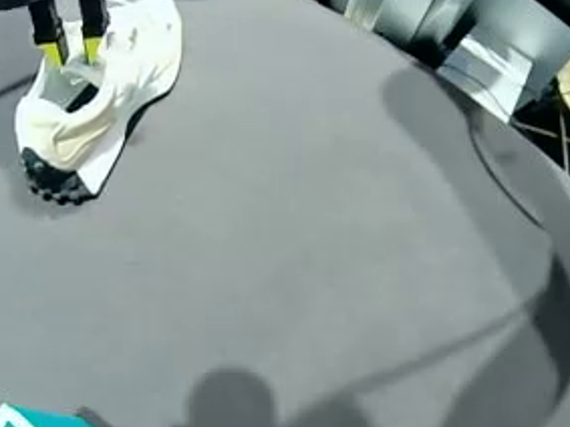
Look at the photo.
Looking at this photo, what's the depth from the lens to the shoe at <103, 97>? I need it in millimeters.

359 mm, roughly.

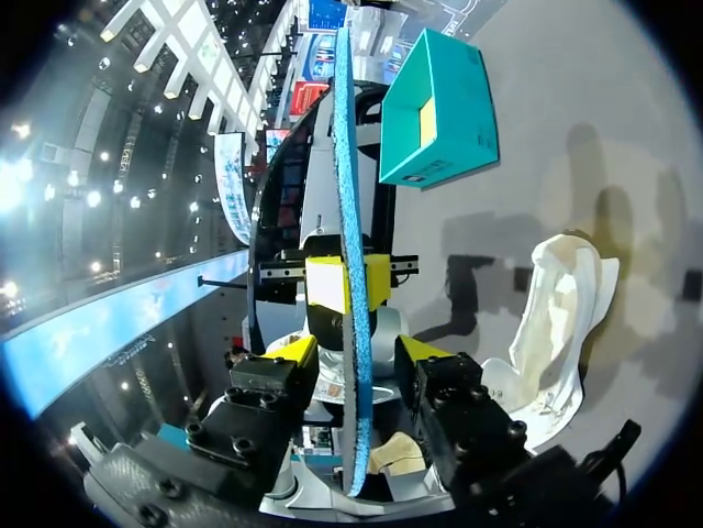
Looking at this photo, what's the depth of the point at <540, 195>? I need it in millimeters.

257 mm, roughly.

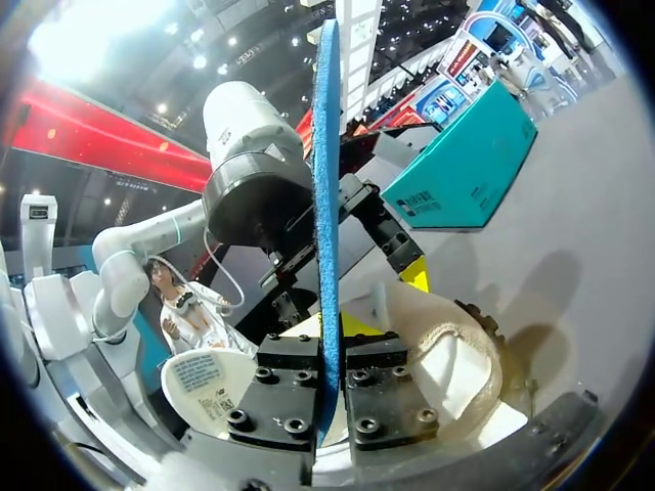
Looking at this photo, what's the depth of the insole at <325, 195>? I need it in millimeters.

73 mm, roughly.

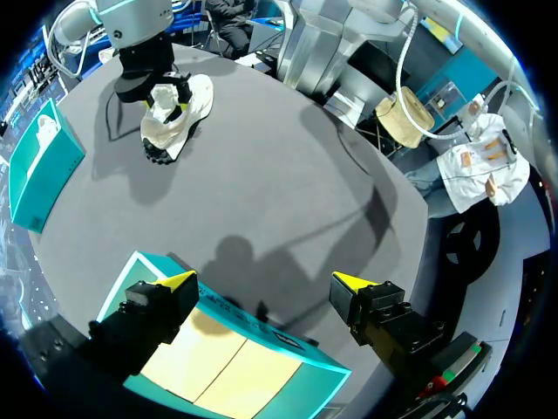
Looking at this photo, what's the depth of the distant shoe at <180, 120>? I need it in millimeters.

313 mm, roughly.

